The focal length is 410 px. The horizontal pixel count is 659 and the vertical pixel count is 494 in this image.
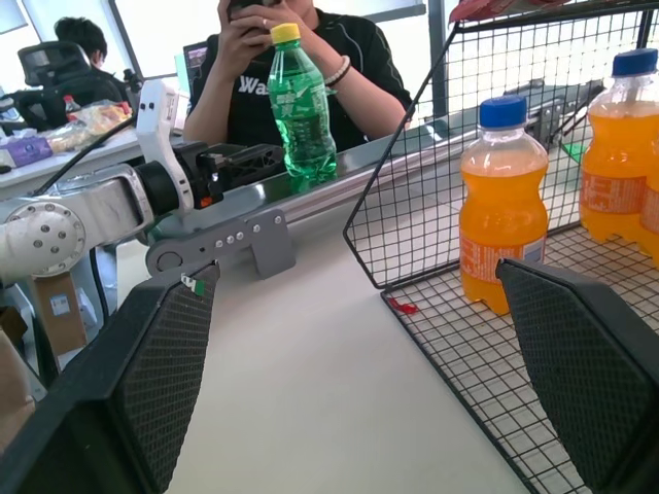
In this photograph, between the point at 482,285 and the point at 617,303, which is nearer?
the point at 617,303

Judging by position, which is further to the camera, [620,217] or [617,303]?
[620,217]

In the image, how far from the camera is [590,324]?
0.066 metres

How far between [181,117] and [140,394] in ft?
1.158

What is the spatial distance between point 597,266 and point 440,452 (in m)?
0.220

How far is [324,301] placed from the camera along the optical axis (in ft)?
1.245

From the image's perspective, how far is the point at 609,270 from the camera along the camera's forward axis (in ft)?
1.087

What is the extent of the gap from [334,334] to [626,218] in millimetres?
267

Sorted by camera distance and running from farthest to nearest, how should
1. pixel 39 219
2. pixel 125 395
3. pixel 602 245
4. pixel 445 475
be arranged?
pixel 602 245 > pixel 39 219 > pixel 445 475 > pixel 125 395

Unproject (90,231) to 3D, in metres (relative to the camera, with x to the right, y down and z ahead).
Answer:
(-0.184, -0.012, 0.316)

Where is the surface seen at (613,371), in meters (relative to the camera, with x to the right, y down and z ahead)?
(0.044, 0.019, 0.062)

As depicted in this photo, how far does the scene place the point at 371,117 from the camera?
763 mm

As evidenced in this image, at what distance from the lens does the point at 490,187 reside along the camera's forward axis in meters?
0.273

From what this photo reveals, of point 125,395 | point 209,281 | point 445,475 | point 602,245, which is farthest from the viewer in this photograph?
point 602,245

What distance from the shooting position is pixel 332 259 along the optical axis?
1.451 feet

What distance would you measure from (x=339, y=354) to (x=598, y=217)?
259mm

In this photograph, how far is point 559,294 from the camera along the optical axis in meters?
0.074

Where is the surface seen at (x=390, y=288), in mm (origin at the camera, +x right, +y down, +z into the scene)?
(60, 38, 371)

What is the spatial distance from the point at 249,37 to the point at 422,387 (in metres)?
0.579

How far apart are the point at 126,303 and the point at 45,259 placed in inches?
10.89

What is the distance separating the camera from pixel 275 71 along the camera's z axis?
44.2 cm

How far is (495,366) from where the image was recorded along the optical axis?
0.903ft

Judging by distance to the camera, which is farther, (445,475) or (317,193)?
(317,193)
